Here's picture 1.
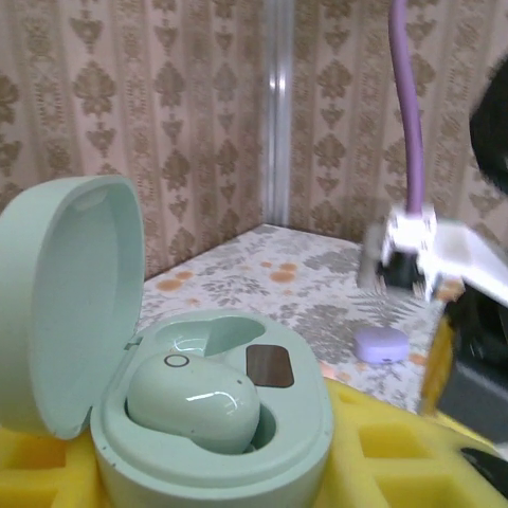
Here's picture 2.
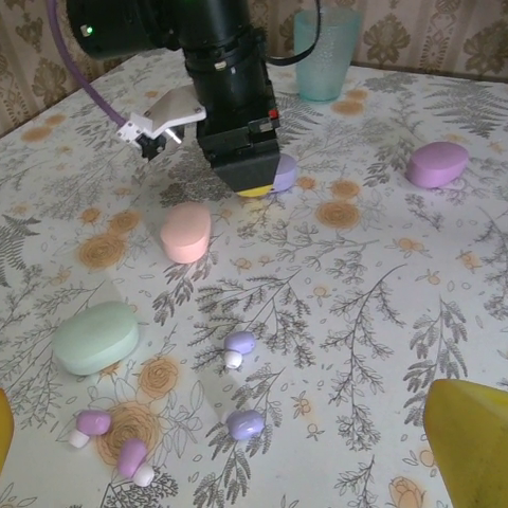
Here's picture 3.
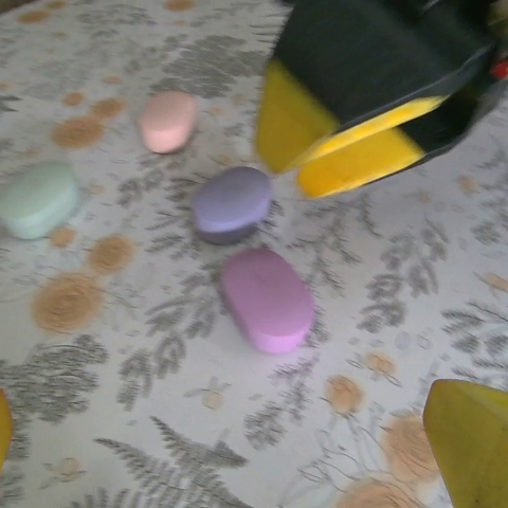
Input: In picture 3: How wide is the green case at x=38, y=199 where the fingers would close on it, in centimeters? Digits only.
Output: 5.6
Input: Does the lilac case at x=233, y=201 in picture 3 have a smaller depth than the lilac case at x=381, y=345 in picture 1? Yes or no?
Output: Yes
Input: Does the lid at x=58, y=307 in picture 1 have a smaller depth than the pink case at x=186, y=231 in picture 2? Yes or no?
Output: Yes
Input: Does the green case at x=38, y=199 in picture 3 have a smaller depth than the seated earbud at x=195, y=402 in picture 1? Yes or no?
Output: No
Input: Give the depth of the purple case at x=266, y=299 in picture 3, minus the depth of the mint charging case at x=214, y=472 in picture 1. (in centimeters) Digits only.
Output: 16.2
